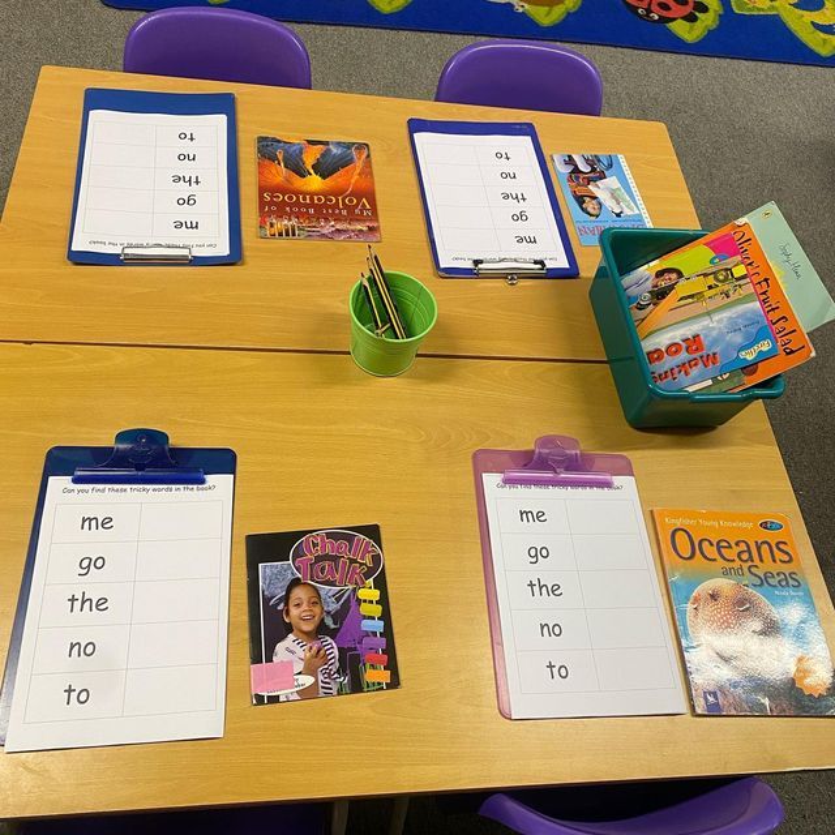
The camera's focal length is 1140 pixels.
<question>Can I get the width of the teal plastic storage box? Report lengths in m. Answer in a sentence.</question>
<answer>The width across the teal plastic storage box works out to 0.19 metres.</answer>
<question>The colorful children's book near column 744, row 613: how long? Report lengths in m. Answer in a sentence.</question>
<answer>The object referred to as the colorful children's book near column 744, row 613 is roughly 0.25 metres long.</answer>
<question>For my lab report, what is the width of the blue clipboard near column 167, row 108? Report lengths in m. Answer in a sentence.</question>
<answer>The true width of the blue clipboard near column 167, row 108 is 0.23 metres.</answer>
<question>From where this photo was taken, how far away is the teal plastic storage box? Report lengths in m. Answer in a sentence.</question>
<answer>In camera coordinates, the teal plastic storage box has a depth of 1.37 metres.</answer>
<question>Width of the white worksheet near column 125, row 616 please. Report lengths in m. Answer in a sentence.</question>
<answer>The white worksheet near column 125, row 616 is roughly 0.21 metres across.</answer>
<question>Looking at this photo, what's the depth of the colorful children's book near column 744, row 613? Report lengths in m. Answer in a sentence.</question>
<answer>Looking through the camera, the colorful children's book near column 744, row 613 is about 1.27 metres away.</answer>
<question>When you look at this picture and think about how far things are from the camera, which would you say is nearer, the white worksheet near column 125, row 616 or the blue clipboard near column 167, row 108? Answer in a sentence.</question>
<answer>Depth-wise, of the white worksheet near column 125, row 616 and the blue clipboard near column 167, row 108, the nearer is the white worksheet.</answer>
